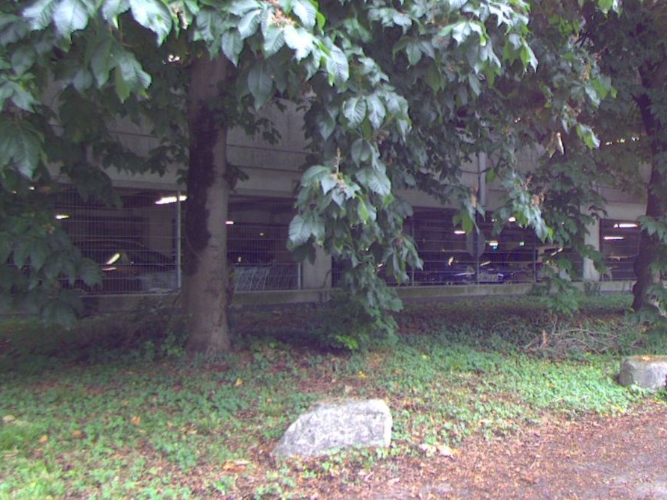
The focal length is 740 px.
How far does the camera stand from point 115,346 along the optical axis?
7.14 meters

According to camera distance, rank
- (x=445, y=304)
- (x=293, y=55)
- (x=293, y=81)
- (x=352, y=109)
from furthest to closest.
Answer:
(x=445, y=304) > (x=352, y=109) > (x=293, y=81) > (x=293, y=55)

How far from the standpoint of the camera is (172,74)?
452cm

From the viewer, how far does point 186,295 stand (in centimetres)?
734

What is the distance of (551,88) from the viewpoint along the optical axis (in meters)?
5.56

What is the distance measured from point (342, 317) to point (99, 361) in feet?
8.31

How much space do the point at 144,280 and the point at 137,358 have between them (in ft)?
17.7

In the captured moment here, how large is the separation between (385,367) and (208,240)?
2.08 meters

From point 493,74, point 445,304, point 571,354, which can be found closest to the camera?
point 493,74

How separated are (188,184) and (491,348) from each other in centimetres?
412

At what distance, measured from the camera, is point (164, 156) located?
8523 millimetres

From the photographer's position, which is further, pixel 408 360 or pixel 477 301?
pixel 477 301

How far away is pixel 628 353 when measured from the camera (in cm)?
881

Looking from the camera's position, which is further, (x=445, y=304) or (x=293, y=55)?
(x=445, y=304)

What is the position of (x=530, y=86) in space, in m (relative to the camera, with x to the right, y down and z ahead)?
(1.51, -1.21, 5.56)

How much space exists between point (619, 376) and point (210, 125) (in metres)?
4.80

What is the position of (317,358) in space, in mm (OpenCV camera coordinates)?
(-143, 1032, 7379)

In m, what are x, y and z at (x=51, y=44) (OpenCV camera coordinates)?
(-1.28, -0.91, 3.57)

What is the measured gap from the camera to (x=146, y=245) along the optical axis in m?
11.6

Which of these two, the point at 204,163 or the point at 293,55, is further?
the point at 204,163

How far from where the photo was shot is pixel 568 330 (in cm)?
1001

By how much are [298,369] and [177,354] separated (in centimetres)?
109

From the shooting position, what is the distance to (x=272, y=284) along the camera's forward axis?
1286 centimetres
